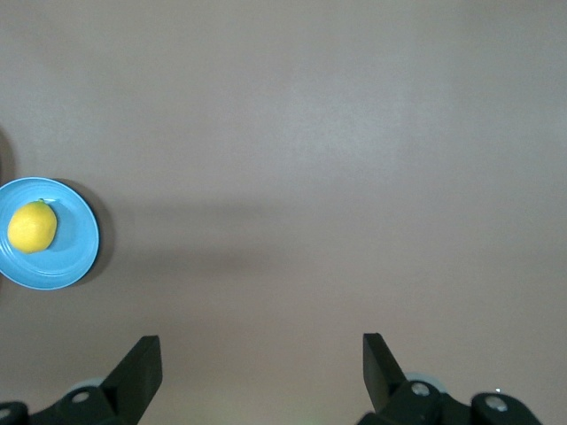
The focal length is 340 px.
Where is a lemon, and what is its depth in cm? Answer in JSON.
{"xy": [31, 227], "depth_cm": 54.5}
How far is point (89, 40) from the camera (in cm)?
56.1
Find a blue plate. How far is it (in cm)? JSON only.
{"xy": [76, 252], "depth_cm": 60.5}
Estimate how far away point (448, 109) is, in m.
0.58
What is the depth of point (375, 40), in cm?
56.6
